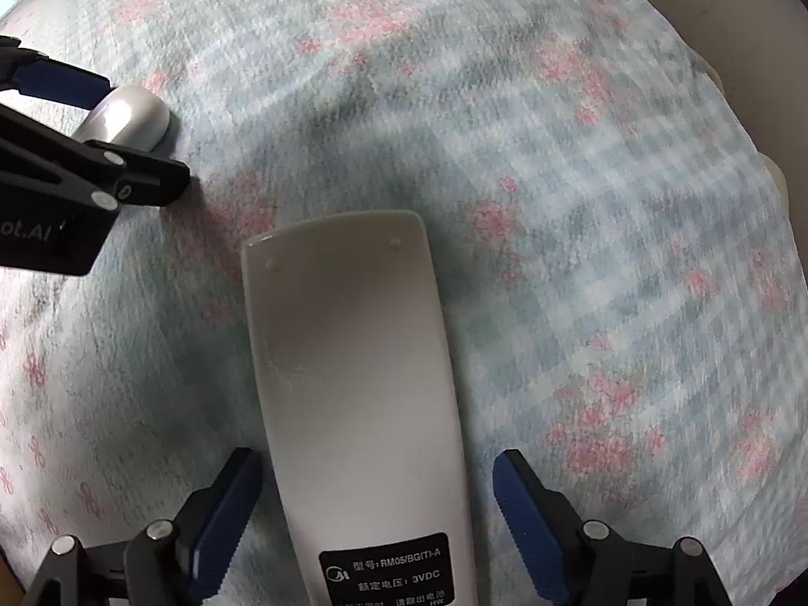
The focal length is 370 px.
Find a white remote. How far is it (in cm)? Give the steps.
Position in the image: (345, 320)
Endpoints: (271, 455), (459, 424)
Size in the image = √((459 − 271)² + (455 − 424)²) = 191 px
Actual size ≈ 5.7 cm
Distance from the camera = focal length × actual size / size in the image = 370 × 5.7 / 191 = 11.0 cm
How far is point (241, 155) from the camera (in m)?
0.117
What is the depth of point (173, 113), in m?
0.120
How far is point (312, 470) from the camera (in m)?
0.104
